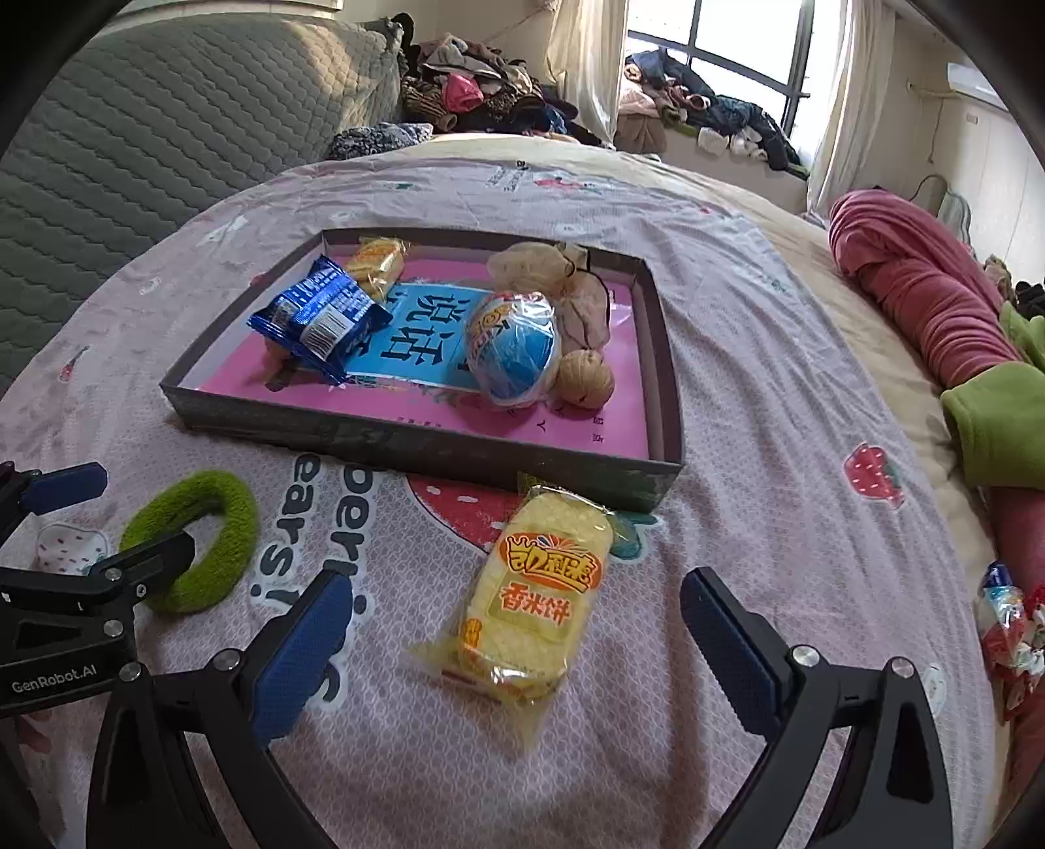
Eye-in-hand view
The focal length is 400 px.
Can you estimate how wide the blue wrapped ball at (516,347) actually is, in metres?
0.046 m
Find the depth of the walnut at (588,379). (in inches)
7.8 in
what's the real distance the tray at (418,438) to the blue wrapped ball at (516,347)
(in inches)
2.4 in
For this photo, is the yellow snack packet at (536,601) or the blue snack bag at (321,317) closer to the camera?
The yellow snack packet
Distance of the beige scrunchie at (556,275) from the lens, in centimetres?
23.6 cm
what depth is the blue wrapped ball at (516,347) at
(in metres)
0.178 m
